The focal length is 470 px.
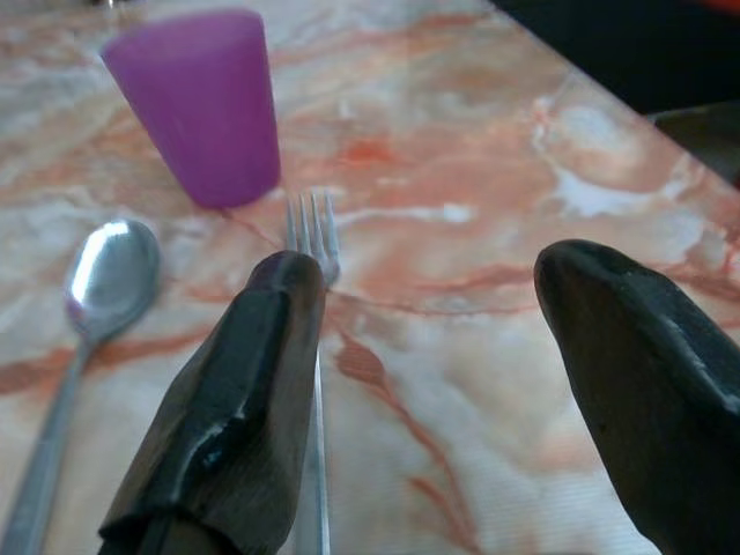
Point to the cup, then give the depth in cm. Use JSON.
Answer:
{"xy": [199, 104], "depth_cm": 20.0}

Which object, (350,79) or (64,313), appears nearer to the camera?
(64,313)

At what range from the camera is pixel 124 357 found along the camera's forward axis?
0.591 ft

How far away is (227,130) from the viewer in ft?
0.696

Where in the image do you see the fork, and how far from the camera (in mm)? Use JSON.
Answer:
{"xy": [318, 463], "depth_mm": 141}

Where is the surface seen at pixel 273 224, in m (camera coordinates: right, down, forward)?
(-0.048, -0.025, 0.234)

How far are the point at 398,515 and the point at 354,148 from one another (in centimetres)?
21.0

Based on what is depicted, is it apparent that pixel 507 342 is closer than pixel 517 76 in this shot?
Yes

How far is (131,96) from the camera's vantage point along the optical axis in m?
0.203

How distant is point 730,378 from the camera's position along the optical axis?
0.056 metres

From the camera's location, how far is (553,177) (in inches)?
9.43

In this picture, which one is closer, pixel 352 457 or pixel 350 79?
pixel 352 457

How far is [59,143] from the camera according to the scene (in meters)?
0.335

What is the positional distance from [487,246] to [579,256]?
121mm

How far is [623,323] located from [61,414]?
0.177 m

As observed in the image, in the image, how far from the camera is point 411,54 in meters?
0.393

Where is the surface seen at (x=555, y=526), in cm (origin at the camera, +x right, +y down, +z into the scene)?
(4.9, 6.7, 12.3)

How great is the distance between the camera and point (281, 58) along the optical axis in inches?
16.63

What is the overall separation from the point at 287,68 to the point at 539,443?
0.368 meters
